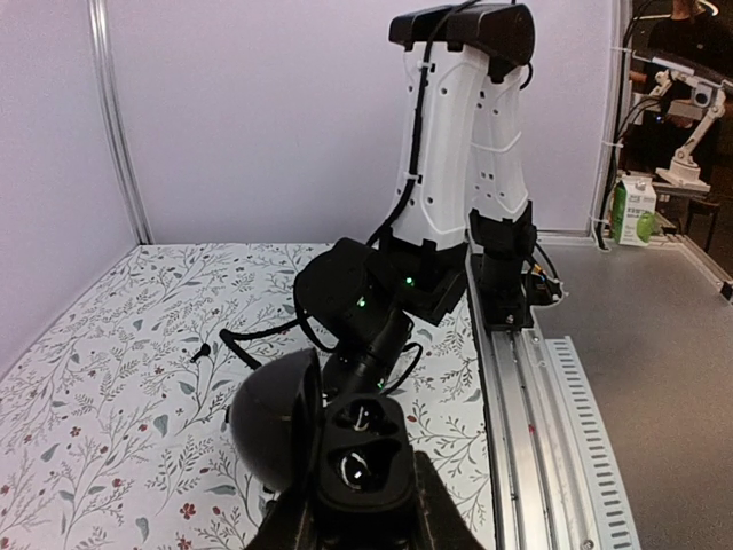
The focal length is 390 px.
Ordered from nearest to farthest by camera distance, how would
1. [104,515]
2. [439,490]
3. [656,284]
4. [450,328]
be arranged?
[439,490] → [104,515] → [450,328] → [656,284]

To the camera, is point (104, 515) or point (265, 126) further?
point (265, 126)

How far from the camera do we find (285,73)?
2.135 feet

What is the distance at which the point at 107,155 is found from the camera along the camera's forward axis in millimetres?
721

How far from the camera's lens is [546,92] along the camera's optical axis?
60.2 centimetres

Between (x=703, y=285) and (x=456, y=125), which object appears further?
(x=703, y=285)

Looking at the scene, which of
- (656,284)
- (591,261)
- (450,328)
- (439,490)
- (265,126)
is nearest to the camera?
(439,490)

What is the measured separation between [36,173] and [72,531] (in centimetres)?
60.2

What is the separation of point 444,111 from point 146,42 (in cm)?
70.8

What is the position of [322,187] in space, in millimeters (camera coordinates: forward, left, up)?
(756, 80, 162)

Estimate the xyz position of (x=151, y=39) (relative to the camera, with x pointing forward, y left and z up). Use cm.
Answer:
(62.9, 43.6, 47.5)

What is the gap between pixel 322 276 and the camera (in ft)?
0.97

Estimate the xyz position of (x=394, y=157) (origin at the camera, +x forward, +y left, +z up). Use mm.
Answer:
(708, -59, 209)

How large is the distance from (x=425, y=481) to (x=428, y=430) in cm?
32.3

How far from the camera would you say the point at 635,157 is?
105.7 centimetres

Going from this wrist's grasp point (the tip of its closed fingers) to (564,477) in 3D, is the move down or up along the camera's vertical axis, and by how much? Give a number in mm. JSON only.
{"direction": "down", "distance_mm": 143}

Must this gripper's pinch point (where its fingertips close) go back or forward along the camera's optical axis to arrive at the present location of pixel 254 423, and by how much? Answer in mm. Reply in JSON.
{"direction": "back", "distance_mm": 20}

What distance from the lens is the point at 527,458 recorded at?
1.074 feet

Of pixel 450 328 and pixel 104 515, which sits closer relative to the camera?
pixel 104 515

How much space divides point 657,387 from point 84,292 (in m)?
0.98

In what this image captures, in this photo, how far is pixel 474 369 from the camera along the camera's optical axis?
44.3 cm

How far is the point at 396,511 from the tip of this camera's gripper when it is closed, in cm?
3.3

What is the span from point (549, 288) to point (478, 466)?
337 millimetres

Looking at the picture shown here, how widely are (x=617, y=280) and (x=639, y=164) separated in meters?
0.79

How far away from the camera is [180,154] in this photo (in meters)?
0.75

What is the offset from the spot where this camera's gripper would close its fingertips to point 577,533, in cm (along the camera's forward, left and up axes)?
(15.5, -18.5, -17.5)

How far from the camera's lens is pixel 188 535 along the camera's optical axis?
271 millimetres
